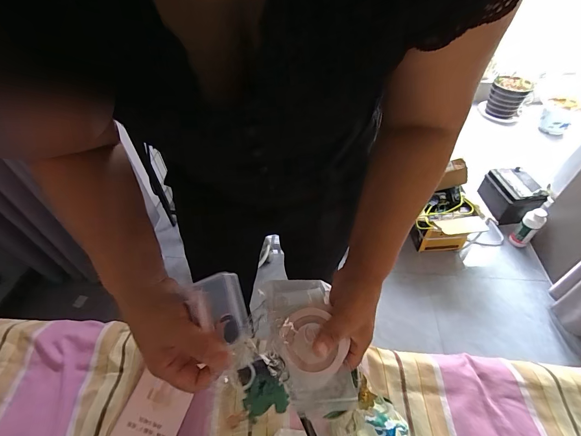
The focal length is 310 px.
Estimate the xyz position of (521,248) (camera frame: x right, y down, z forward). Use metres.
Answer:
(1.036, 0.137, 1.373)

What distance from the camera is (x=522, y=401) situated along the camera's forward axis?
0.479m

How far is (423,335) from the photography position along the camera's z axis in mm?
1124

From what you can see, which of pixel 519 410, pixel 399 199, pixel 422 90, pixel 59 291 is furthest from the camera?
pixel 59 291

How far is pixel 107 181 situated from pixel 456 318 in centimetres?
126.7

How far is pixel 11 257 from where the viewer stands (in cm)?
114.7

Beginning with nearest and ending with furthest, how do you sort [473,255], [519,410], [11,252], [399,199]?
1. [399,199]
2. [519,410]
3. [11,252]
4. [473,255]

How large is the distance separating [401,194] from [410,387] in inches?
13.53

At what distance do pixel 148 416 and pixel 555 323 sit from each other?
1.337 meters

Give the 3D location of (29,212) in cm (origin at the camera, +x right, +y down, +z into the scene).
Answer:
(-79.3, -1.6, 93.1)

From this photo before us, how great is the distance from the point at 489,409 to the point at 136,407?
54.4cm

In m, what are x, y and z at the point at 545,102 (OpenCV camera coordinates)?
(1.663, -0.751, 1.995)

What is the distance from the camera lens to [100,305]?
1.187 metres

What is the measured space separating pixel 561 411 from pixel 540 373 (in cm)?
5.4

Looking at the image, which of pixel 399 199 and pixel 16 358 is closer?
pixel 399 199

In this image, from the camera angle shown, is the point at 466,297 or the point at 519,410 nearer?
the point at 519,410

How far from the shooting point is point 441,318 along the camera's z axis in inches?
46.23

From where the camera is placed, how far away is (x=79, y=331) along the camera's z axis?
58.0 cm

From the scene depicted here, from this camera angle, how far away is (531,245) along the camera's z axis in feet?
4.425

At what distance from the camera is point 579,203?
3.534 ft

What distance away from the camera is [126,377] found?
1.704 feet

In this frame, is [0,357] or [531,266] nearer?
[0,357]

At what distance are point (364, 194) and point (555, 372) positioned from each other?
467 mm
